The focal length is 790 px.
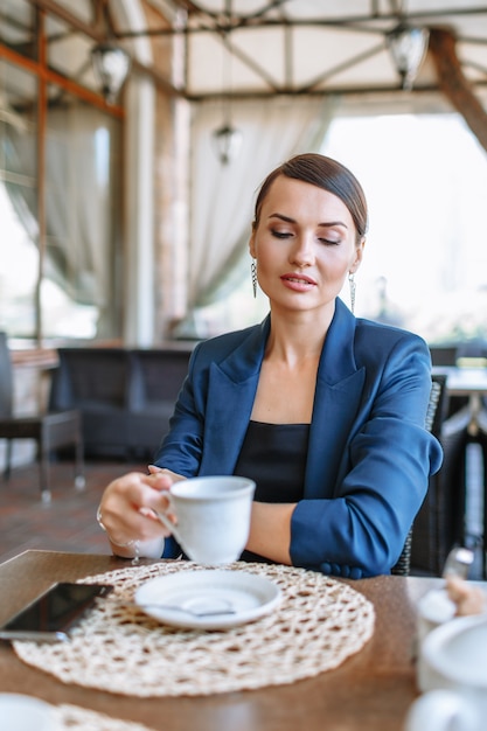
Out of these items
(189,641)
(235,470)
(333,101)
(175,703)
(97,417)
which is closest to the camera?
(175,703)

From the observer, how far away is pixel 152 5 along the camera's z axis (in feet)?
25.7

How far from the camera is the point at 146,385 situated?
588cm

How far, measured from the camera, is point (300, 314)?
1.51m

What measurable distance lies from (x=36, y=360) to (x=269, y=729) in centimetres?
544

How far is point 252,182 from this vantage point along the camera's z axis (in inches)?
338

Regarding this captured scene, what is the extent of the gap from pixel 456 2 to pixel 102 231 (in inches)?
150

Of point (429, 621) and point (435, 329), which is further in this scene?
point (435, 329)

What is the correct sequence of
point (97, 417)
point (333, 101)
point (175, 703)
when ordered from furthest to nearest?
point (333, 101)
point (97, 417)
point (175, 703)

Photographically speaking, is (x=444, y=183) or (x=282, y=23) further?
(x=444, y=183)

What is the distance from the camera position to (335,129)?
8586mm

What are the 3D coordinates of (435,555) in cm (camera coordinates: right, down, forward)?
(67, 66, 276)

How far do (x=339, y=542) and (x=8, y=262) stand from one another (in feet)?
16.5

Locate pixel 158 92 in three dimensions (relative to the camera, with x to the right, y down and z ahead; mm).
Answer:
(-876, -2802, 8102)

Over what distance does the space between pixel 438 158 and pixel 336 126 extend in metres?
1.15

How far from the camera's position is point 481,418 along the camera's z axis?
3.90 meters

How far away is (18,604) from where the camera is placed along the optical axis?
1042 millimetres

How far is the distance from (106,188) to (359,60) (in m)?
2.92

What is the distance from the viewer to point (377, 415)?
137 centimetres

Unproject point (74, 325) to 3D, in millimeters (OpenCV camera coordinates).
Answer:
(-1470, -350, 6844)

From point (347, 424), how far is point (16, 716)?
865 mm

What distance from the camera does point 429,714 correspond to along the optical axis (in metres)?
0.56

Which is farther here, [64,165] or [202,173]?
[202,173]
